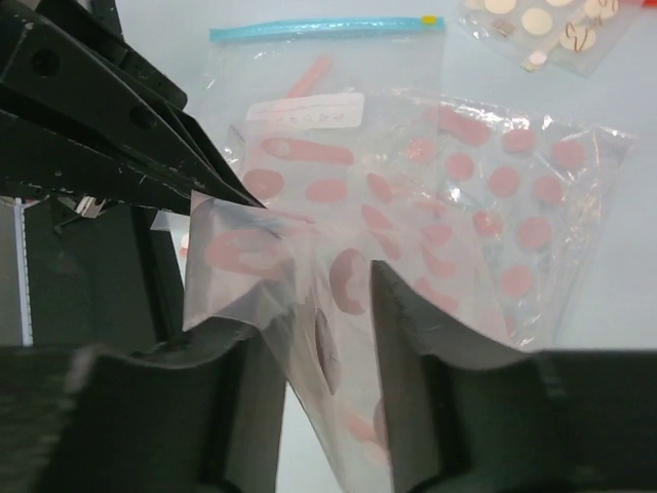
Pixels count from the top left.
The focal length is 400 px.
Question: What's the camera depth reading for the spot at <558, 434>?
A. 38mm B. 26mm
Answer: A.

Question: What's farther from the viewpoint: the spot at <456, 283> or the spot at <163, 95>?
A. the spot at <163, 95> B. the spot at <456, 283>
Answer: B.

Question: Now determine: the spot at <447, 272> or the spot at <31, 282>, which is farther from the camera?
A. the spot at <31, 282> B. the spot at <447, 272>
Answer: A.

